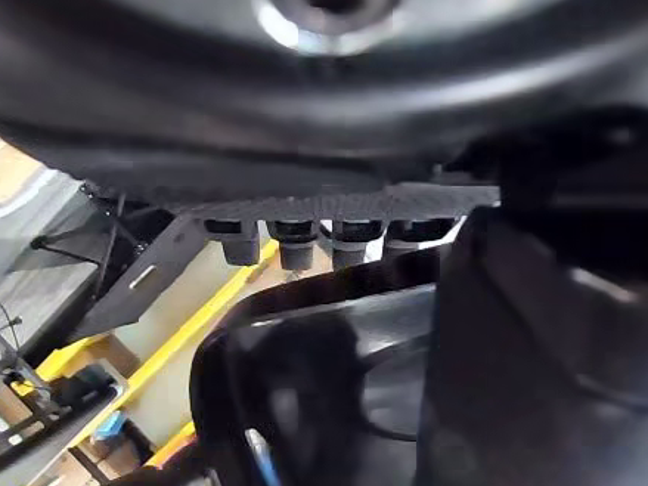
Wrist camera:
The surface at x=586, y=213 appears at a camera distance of 5.3 centimetres.
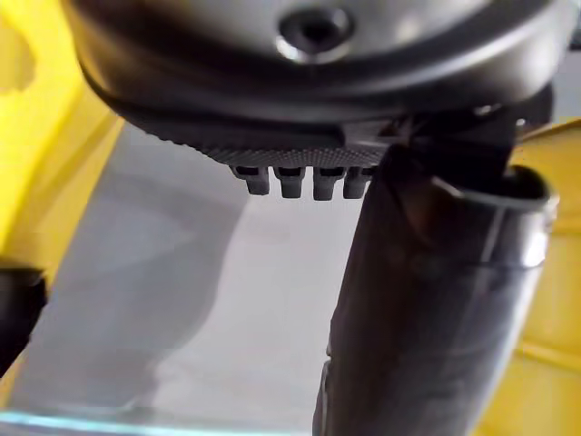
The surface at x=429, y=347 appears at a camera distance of 5.2 centimetres.
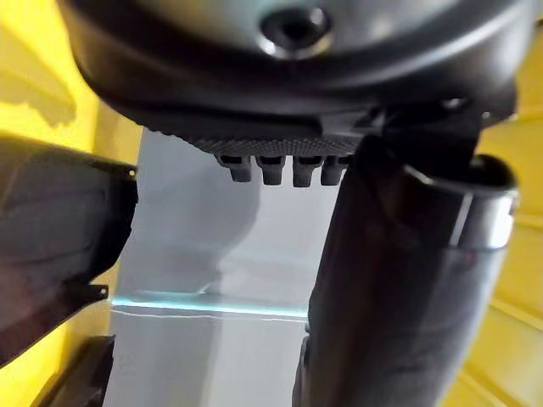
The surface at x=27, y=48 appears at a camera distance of 15.4 centimetres.
